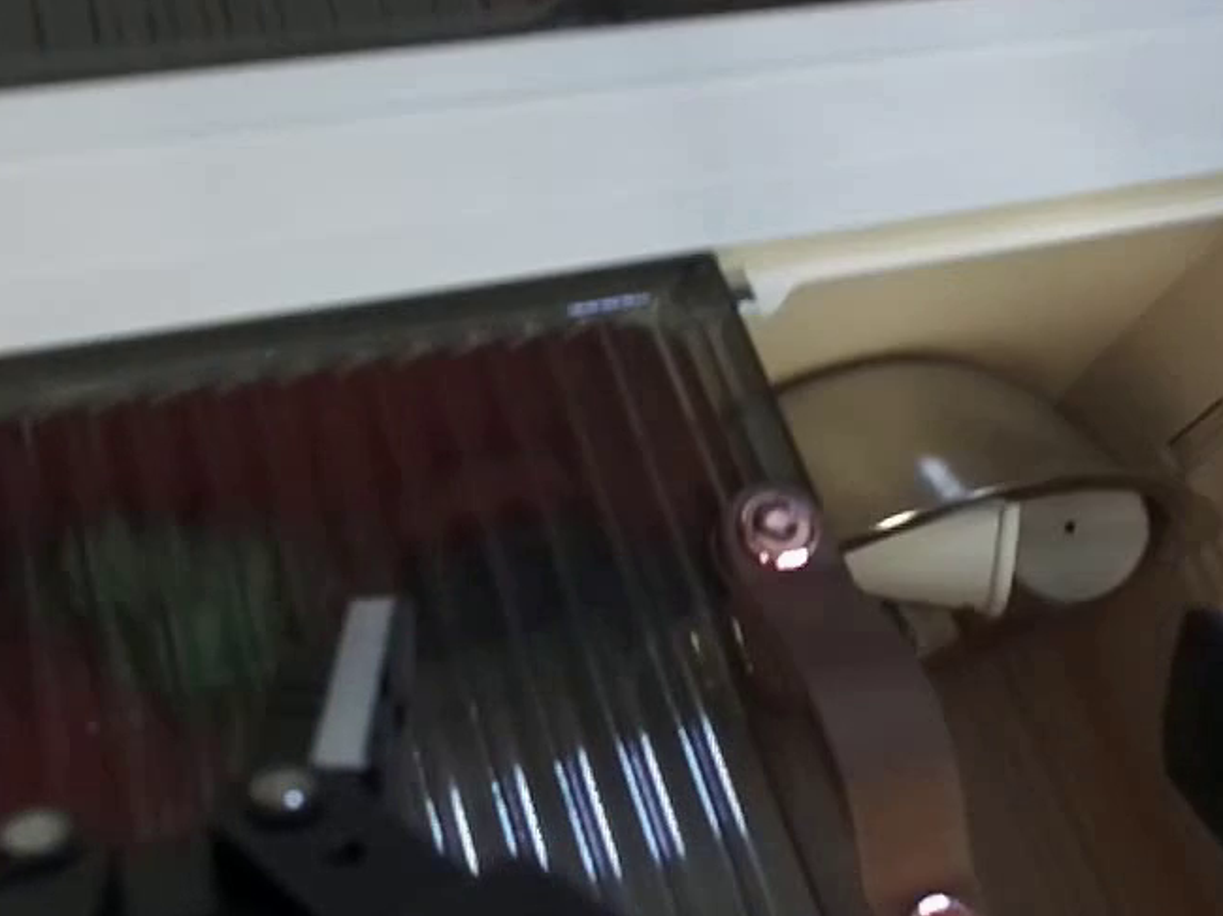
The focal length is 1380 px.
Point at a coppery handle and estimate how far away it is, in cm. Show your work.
Pixel: (862, 756)
Edges: (770, 763), (936, 703)
Size in pixels = √((936 - 770)² + (763 - 703)²) = 177 px
Actual size ≈ 3.0 cm
Distance = focal length × actual size / size in pixels = 1380 × 3.0 / 177 = 23.4 cm
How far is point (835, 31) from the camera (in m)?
0.326
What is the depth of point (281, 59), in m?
0.304
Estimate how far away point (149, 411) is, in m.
0.260
